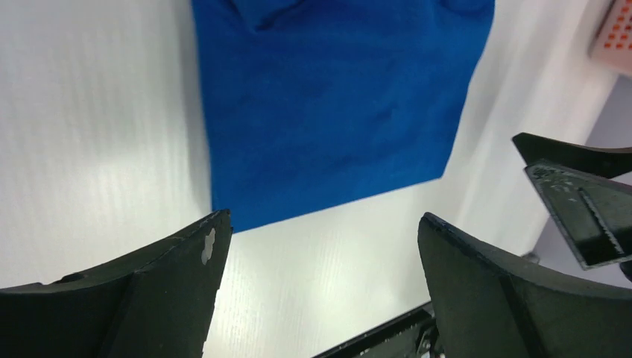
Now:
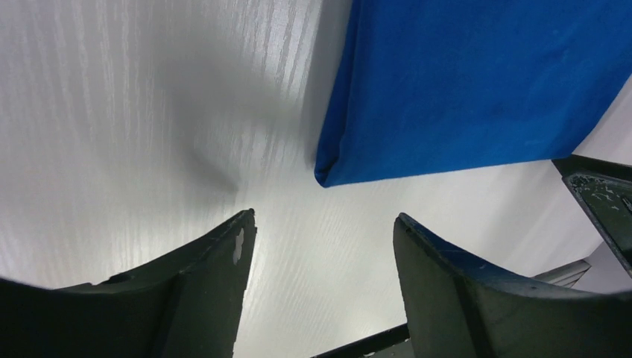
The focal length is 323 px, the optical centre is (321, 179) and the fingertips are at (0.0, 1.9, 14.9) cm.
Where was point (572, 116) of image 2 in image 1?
[428, 149]
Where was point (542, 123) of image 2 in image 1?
[401, 159]
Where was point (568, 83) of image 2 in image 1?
[408, 129]
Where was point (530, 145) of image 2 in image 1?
[397, 176]
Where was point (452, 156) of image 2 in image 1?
[327, 198]
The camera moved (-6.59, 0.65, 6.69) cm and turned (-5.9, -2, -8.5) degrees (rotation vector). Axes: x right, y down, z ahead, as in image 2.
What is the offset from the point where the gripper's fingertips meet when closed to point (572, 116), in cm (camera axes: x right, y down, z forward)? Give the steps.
Same point in image 1: (428, 149)
Lens distortion: small
With the camera's turn undone = (428, 149) rotated by (5.9, 2, 8.5) degrees = (448, 132)
Disparity in x = 448 - 572 = -124 px
Pixels from centre = 448 - 321 = 127 px
Depth = (focal length * move right - pixels from centre * move ahead) / disparity = (323 * (-6.59) - 127 * 6.69) / (-124) = (-2128.57 - 849.63) / (-124) = -2978.2 / (-124) = 24.0 cm
Right of the camera: about 19.0 cm
Down from the camera: about -4.7 cm
From the fingertips = (right, down, depth) - fingertips = (19.0, -4.7, 24.0) - (0.0, 1.9, 14.9) = (19.0, -6.6, 9.1) cm
Would the fingertips close on that exact spot? no
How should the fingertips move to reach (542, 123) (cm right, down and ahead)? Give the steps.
Same point in image 1: (401, 159)
Lens distortion: small
With the camera's turn undone = (401, 159) rotated by (5.9, 2, 8.5) degrees = (419, 138)
Disparity in x = 419 - 542 = -123 px
Pixels from centre = 419 - 321 = 98 px
Depth = (focal length * move right - pixels from centre * move ahead) / disparity = (323 * (-6.59) - 98 * 6.69) / (-123) = (-2128.57 - 655.62) / (-123) = -2784.19 / (-123) = 22.6 cm
Right of the camera: about 15.7 cm
Down from the camera: about -4.0 cm
From the fingertips = (right, down, depth) - fingertips = (15.7, -4.0, 22.6) - (0.0, 1.9, 14.9) = (15.7, -5.9, 7.7) cm
Would the fingertips close on that exact spot? no
